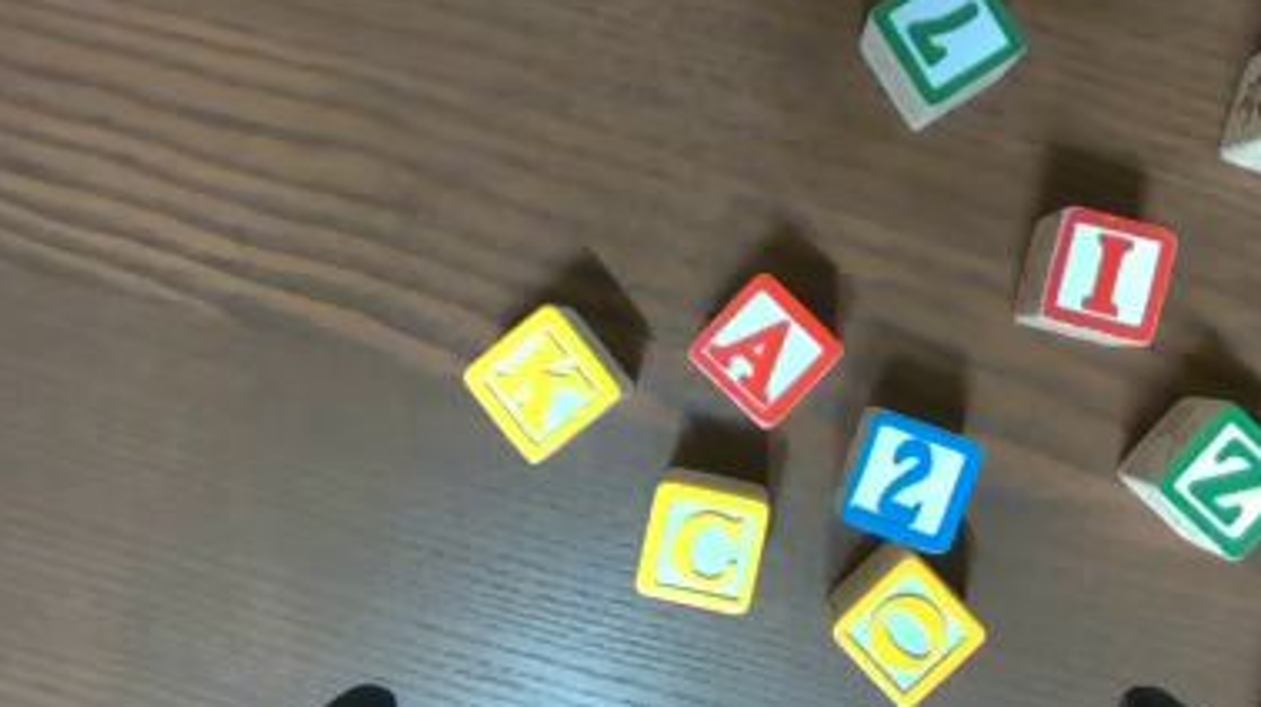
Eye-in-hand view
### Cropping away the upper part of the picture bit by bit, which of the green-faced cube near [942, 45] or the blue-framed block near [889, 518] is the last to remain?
the blue-framed block

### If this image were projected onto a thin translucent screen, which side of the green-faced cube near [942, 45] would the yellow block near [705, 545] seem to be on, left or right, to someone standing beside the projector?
left

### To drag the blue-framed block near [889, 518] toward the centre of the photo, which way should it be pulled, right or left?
left

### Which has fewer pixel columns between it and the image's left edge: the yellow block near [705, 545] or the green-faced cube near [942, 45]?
the yellow block

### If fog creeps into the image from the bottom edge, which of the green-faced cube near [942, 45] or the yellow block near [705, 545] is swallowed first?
the yellow block

